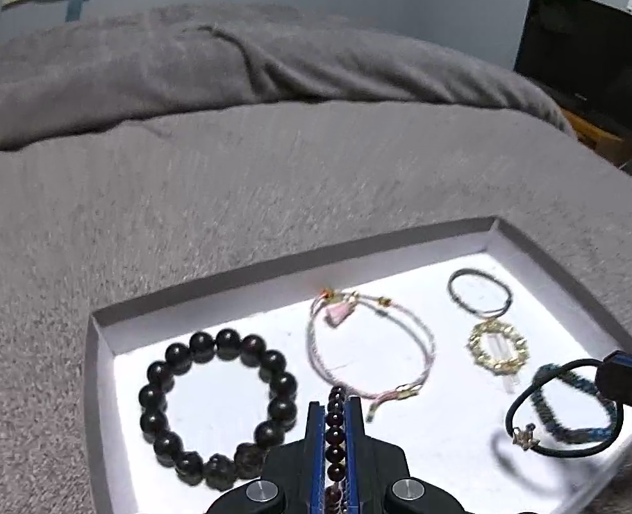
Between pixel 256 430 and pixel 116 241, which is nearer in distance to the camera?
pixel 256 430

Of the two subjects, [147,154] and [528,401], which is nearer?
[528,401]

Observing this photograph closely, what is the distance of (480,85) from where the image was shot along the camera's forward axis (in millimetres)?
709

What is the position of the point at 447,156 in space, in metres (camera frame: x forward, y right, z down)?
(0.474, 0.164, -0.131)

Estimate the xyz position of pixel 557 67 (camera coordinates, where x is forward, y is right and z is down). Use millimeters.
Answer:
(1258, 948, -818)

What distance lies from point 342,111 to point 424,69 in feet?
0.740

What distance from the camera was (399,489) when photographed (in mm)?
71

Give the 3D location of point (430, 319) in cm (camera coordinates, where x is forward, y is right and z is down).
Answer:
(24.1, 7.2, 3.9)

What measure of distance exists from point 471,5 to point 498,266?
2.109 m

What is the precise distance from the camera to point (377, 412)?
188 mm

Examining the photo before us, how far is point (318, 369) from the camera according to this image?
8.15 inches

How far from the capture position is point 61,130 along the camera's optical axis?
0.468m

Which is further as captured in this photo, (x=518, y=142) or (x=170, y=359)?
(x=518, y=142)

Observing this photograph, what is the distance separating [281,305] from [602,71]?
1558 millimetres

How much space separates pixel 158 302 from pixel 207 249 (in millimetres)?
87

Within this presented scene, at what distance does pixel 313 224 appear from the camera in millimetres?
319

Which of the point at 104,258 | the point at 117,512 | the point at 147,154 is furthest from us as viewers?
the point at 147,154

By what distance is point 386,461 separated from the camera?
8.6cm

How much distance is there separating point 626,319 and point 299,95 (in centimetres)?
54.0

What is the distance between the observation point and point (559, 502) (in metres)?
0.141

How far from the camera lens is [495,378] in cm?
20.6

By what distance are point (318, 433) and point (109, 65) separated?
61.7 cm

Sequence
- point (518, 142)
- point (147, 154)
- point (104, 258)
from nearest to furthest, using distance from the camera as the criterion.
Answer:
point (104, 258)
point (147, 154)
point (518, 142)
